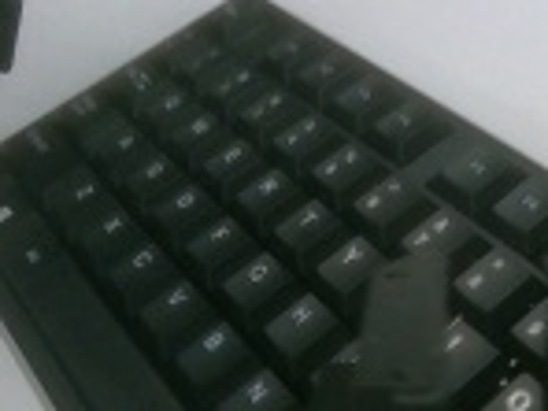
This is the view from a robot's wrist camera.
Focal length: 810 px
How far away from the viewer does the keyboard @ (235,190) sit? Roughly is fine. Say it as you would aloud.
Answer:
twenty-three centimetres
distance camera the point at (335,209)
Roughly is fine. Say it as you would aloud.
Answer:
twenty-one centimetres
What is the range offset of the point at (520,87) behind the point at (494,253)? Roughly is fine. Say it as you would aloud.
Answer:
seven centimetres
